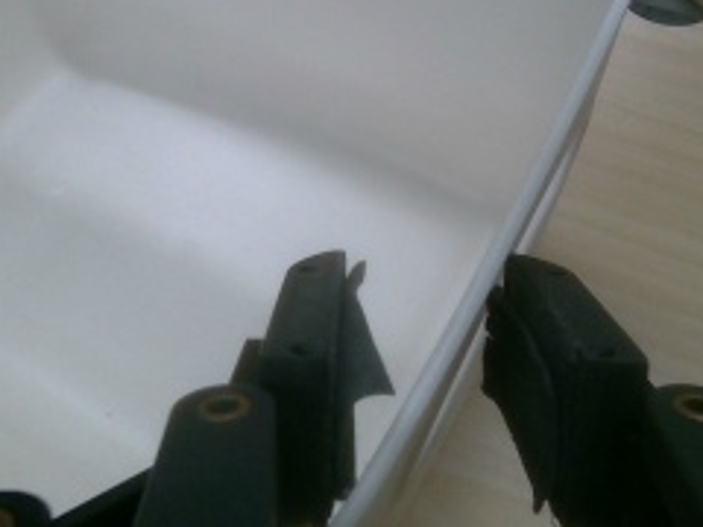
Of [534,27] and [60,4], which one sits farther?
[60,4]

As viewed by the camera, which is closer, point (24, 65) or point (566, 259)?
point (566, 259)

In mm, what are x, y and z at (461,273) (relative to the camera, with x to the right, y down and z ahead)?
(43, 4, 246)

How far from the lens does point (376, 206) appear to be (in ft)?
0.87

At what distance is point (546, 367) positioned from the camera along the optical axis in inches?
3.16

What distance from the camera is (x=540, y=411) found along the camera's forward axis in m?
0.08

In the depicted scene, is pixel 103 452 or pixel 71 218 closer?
pixel 103 452

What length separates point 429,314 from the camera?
0.787ft

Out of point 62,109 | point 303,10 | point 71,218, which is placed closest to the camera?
point 303,10

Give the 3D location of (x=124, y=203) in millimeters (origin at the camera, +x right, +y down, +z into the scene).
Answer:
(-96, -25, 271)

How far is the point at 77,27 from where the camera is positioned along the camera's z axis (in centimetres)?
28.9

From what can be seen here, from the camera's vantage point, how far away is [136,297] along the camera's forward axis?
0.25m

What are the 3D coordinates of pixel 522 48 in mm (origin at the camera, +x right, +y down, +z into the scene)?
(59, -74, 218)

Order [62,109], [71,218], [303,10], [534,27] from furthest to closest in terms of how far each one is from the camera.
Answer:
[62,109], [71,218], [303,10], [534,27]

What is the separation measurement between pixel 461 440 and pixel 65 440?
0.455ft

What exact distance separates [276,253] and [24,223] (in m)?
0.11

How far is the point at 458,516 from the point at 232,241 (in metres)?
0.13

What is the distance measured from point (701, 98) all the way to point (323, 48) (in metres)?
0.17

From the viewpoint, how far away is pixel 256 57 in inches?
10.46

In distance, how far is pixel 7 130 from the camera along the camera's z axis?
291 millimetres

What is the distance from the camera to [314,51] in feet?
0.83

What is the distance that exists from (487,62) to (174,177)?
0.14m

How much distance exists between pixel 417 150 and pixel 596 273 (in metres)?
0.09
